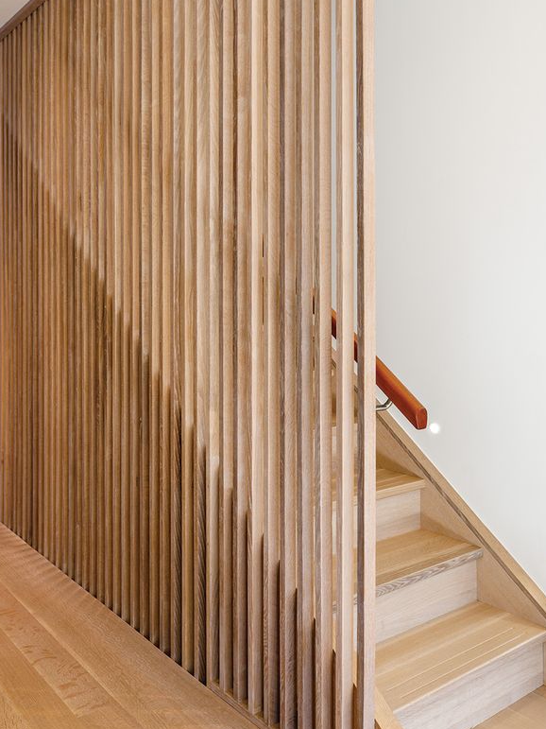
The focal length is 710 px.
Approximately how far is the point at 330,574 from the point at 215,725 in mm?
604

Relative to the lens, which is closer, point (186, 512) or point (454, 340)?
point (186, 512)

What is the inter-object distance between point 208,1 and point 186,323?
0.95 meters

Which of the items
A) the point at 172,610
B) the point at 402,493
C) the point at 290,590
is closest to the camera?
the point at 290,590

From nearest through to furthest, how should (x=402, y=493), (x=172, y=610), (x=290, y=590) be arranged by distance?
1. (x=290, y=590)
2. (x=172, y=610)
3. (x=402, y=493)

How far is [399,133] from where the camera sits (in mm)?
2908

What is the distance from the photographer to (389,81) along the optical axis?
2.94 meters

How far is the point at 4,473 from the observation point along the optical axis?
3642 mm

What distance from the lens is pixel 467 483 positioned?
106 inches

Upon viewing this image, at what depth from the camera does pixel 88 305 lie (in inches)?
110

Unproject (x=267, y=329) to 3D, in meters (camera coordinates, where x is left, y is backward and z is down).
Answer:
(0.01, -1.92, -0.09)

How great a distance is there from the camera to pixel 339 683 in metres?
1.74

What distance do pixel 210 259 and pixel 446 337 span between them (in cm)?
106

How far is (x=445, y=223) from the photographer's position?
2.72 meters

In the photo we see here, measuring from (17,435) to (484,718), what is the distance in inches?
95.5

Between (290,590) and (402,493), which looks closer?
(290,590)

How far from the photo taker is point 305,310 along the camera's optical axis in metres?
1.82

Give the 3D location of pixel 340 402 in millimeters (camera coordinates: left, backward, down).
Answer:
(-164, -1727, 92)

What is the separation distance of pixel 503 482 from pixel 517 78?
4.58 feet

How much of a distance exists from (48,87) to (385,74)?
4.71 feet

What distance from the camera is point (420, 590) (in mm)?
2382

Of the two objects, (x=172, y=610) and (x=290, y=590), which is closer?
(x=290, y=590)

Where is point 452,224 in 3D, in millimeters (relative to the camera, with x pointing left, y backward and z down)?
(-676, -2687, -526)
